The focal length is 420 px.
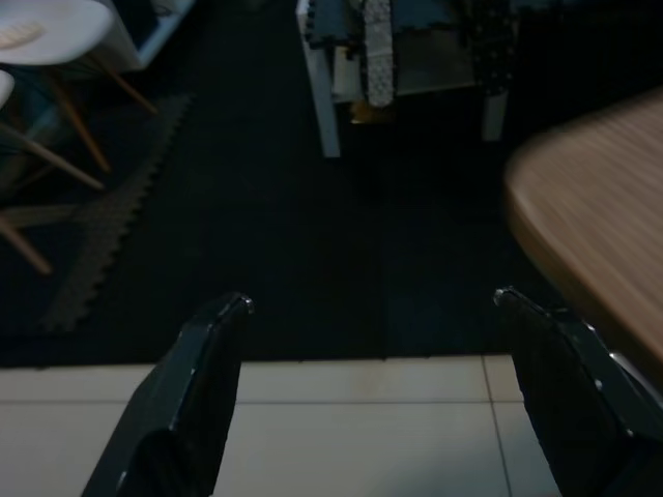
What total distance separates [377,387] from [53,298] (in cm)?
85.9

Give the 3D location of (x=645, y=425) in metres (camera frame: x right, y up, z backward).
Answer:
(0.046, -0.026, -0.063)

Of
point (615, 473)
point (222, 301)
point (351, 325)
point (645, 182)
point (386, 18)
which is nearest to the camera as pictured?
point (615, 473)

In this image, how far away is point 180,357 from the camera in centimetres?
7.7

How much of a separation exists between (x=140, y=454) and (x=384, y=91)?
0.839 metres

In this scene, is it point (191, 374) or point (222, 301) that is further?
point (222, 301)

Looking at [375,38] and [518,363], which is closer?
[518,363]

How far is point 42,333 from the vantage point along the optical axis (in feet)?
3.347

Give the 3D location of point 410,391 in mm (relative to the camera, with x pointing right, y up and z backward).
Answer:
(153, -294, -860)

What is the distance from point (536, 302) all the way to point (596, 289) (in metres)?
0.126

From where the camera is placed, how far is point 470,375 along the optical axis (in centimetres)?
87.3

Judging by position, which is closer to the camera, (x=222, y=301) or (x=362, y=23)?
(x=222, y=301)

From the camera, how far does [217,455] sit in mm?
80

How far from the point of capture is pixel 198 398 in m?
0.072

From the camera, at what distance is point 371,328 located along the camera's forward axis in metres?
0.954

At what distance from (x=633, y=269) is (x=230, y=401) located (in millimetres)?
193

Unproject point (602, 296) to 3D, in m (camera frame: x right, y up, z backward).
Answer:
(0.121, -0.022, -0.190)

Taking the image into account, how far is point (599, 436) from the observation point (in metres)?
0.069

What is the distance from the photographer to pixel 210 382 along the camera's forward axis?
0.078 metres

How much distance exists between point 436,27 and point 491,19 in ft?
0.342

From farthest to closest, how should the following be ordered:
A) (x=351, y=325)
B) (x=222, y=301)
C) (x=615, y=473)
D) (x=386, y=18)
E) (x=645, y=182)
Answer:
(x=351, y=325) > (x=386, y=18) > (x=645, y=182) > (x=222, y=301) > (x=615, y=473)

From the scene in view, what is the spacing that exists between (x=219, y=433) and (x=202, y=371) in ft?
0.050

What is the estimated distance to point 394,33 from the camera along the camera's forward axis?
778mm
